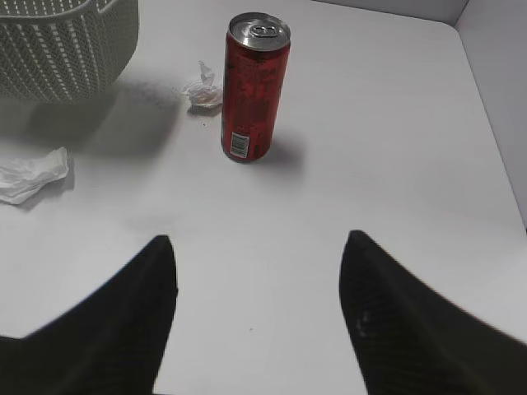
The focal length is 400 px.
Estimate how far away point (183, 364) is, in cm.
31.6
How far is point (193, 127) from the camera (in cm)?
46.3
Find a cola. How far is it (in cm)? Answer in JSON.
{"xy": [254, 86], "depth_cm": 35.8}
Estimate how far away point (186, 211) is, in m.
0.396
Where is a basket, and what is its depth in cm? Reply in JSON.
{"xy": [67, 42], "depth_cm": 32.8}
